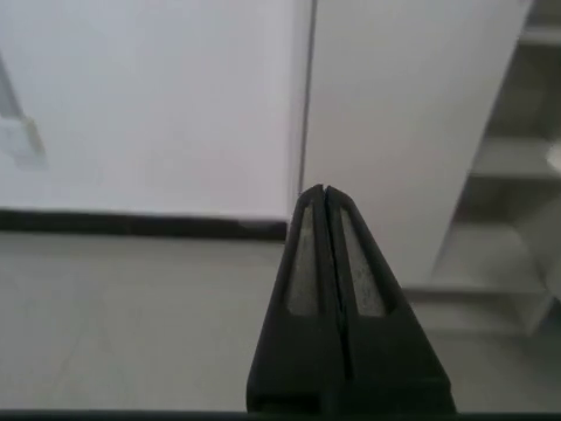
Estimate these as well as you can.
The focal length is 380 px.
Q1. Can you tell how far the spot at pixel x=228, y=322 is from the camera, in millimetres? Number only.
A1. 707

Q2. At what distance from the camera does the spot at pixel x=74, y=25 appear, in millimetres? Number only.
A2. 637

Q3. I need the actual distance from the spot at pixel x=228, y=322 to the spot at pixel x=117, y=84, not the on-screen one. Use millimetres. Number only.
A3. 477

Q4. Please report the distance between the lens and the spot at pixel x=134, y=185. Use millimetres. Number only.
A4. 790

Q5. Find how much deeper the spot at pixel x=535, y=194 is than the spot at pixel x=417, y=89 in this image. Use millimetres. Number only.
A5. 229

